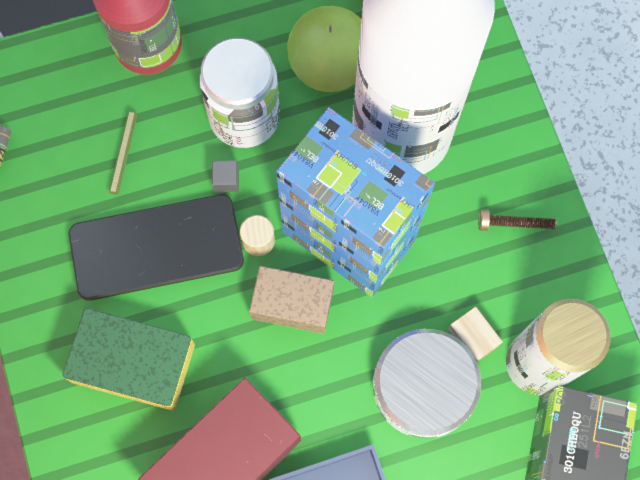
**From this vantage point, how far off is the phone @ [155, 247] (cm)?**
Close to 90.5 centimetres.

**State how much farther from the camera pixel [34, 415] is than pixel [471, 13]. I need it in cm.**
Roughly 18.5 centimetres farther from the camera.

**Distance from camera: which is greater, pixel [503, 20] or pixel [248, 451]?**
I'd go with pixel [503, 20].

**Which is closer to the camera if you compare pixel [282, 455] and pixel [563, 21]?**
Pixel [282, 455], it seems.

